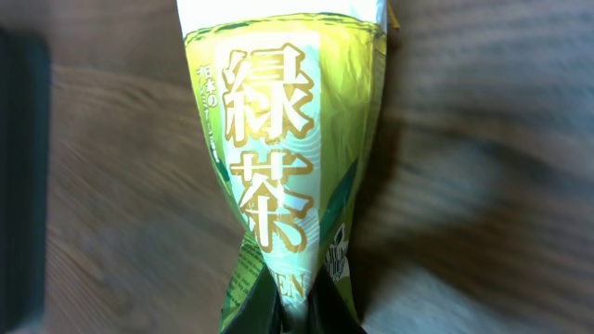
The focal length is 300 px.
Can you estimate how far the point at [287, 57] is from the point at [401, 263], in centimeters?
8.1 cm
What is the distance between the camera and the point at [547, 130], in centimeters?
8.3 cm
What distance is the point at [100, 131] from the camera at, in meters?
0.236 m
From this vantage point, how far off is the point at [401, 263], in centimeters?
10.8 cm
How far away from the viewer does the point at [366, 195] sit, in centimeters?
11.4 cm
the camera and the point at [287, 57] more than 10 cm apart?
no
